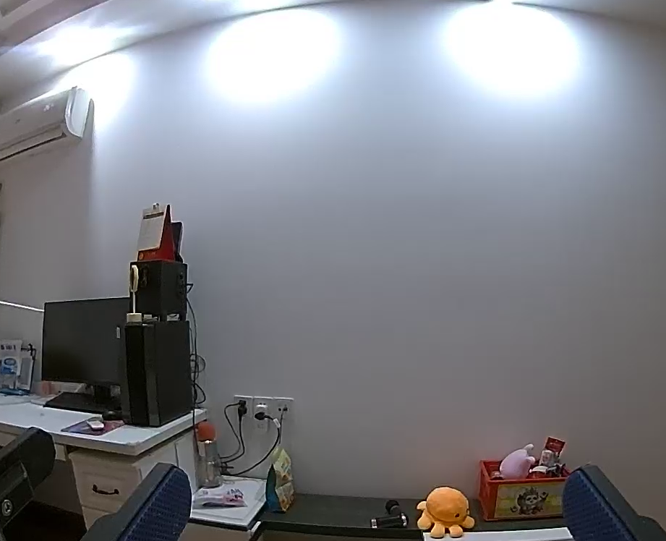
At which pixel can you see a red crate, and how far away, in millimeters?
(521, 491), 1255 millimeters

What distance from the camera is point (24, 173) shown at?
81.01 inches

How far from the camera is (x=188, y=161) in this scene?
183.8 centimetres

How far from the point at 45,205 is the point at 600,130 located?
2.646 m

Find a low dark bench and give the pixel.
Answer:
(354, 509)

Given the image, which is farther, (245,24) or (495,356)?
(245,24)

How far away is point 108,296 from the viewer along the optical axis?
72.52 inches

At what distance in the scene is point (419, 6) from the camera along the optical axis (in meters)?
1.749

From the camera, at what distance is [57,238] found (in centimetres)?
194.4

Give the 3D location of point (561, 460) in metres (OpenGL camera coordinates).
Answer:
(0.878, -0.709, -1.437)

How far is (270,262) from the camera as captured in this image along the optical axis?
5.631ft

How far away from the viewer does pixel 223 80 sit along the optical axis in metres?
1.861

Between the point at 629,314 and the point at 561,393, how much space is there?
42.6 centimetres

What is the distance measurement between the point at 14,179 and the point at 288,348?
76.73 inches

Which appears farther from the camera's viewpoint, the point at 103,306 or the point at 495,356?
the point at 103,306

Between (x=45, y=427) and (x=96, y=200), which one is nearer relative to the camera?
(x=45, y=427)

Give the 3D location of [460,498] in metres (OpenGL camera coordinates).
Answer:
(0.402, -0.721, -1.245)

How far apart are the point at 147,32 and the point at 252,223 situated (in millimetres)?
1266

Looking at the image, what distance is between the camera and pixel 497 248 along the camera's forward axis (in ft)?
5.179
